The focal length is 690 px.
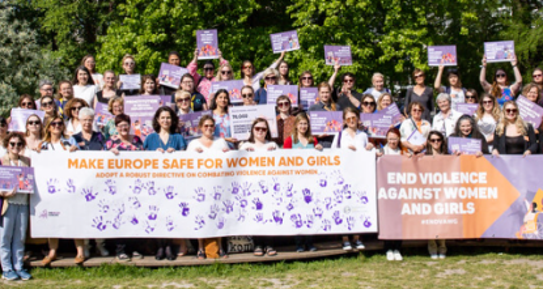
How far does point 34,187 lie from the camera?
918cm

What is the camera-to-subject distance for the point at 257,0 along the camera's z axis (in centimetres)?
2163

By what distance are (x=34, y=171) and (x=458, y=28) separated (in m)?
17.0

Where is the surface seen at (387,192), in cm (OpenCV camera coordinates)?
(161, 67, 953)

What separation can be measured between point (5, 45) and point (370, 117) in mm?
18521

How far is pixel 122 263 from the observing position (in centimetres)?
910

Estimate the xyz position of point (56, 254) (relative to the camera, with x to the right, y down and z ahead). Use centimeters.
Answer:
(-291, 149, 953)

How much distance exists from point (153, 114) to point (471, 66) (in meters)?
16.5

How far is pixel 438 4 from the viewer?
2031 centimetres

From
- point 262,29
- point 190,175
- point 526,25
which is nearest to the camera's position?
point 190,175

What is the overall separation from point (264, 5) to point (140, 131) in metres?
12.5

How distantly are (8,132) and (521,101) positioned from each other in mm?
7570

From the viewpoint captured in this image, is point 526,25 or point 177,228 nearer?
point 177,228

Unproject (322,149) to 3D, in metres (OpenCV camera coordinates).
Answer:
(0.70, 0.07, 9.41)

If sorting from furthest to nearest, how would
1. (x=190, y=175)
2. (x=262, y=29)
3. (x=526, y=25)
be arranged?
(x=526, y=25) > (x=262, y=29) > (x=190, y=175)

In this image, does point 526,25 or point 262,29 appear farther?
point 526,25

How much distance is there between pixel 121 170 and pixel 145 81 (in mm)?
2302

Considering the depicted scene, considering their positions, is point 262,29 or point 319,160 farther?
point 262,29

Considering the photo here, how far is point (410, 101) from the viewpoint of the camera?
11.5m

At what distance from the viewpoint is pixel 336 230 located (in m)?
9.36

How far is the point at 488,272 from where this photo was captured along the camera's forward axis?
8740 mm

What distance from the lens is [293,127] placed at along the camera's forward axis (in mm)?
9953

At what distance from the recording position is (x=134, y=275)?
897cm
